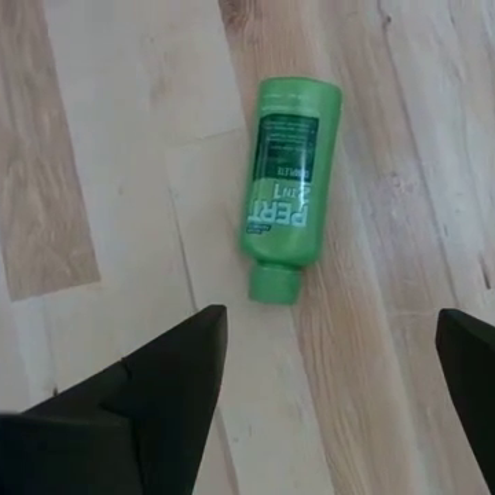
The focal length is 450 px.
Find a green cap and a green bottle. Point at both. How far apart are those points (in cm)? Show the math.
Green cap: pixel (277, 281), depth ≈ 19.3 cm
Green bottle: pixel (300, 102), depth ≈ 19.2 cm
Offset across the image ≈ 7.7 cm
Depth offset = 19.3 - 19.2 = 0.1 cm
Distance = sqrt(offset across the image^2 + depth offset^2) = sqrt(7.7^2 + 0.1^2) = 7.7 cm
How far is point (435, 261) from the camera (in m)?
0.21
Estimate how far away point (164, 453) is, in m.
0.07
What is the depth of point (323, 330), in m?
0.21
